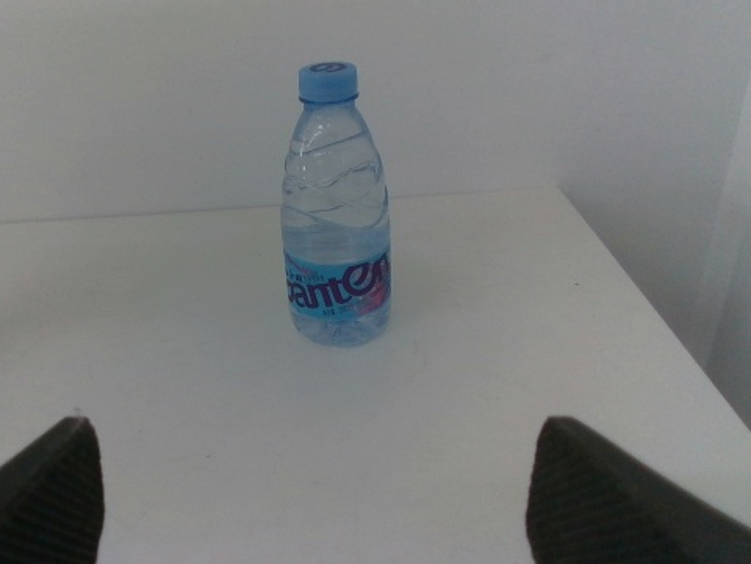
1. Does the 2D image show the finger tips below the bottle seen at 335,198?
Yes.
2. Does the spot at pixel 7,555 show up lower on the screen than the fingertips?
Yes.
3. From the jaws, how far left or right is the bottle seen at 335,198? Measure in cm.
Right 2.4 centimetres.
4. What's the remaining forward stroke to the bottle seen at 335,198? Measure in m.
About 0.282 metres.
